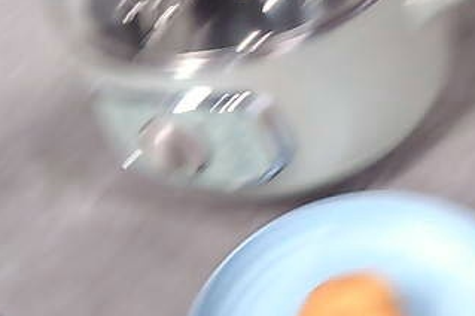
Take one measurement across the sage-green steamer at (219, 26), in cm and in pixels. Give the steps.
Real size ~ 23.6 cm
Endpoints: (52, 26), (447, 26)
Apparent size = 447 - 52 = 395 px
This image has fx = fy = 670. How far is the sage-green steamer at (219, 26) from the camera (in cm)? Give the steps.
Depth = focal length * real size / apparent size = 670 * 23.6 / 395 = 40.0 cm
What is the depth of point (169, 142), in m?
0.379
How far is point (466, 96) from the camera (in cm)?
46.1
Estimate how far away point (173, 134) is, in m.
0.375
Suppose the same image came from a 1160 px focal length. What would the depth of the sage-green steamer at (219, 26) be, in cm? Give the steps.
Depth = focal length * real size / apparent size = 1160 * 23.6 / 395 = 69.3 cm
